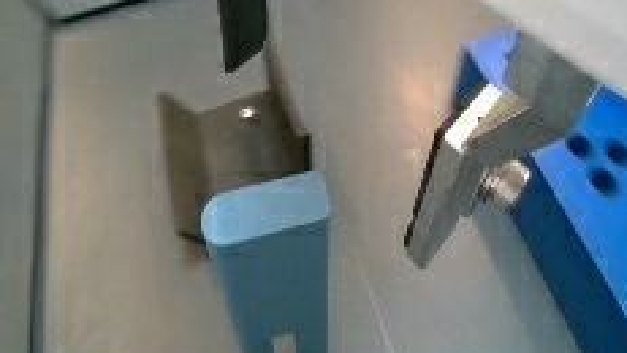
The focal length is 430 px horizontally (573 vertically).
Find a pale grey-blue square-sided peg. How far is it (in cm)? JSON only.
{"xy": [272, 275], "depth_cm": 19.0}
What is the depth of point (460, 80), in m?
0.386
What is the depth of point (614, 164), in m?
0.301
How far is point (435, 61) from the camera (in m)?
0.433
